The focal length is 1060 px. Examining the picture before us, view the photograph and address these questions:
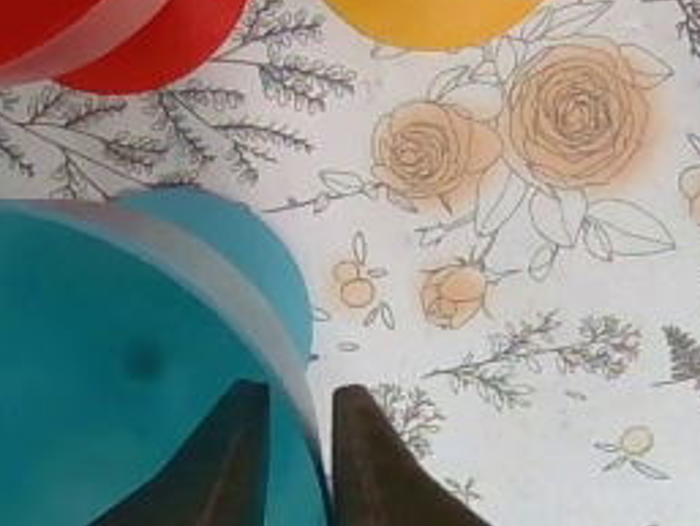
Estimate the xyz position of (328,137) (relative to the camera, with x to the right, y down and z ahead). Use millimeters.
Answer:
(-6, -33, 283)

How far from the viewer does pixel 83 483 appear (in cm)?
20.0

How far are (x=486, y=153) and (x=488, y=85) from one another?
18mm

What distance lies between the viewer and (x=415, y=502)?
10.1 centimetres

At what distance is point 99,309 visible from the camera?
0.635ft

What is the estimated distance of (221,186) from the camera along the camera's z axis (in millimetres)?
284

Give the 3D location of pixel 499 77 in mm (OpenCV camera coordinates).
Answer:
(39, -49, 283)

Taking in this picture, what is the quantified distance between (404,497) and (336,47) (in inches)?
7.71

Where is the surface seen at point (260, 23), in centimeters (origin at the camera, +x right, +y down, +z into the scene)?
(-2.4, -6.3, 28.0)

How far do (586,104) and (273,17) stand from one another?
0.086m

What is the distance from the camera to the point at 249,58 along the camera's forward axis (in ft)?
0.920

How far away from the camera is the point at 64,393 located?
197 millimetres

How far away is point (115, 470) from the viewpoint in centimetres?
20.4

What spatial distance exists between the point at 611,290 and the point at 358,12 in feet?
0.331

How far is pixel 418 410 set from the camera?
292mm

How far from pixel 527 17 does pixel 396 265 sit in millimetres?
74

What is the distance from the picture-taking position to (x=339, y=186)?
28.5 cm
